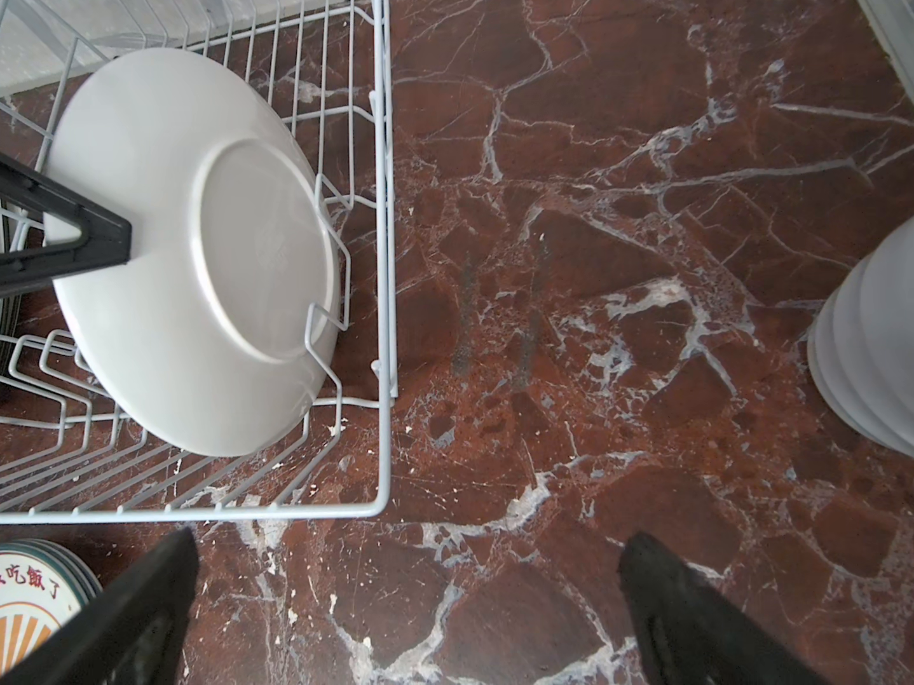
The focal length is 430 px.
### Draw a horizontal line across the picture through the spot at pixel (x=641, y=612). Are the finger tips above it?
Yes.

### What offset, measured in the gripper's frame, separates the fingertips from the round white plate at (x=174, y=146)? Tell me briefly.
Looks like 4.0in to the left, 2.4in up and 5.7in forward.

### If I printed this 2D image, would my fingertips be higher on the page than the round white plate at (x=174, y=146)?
No.

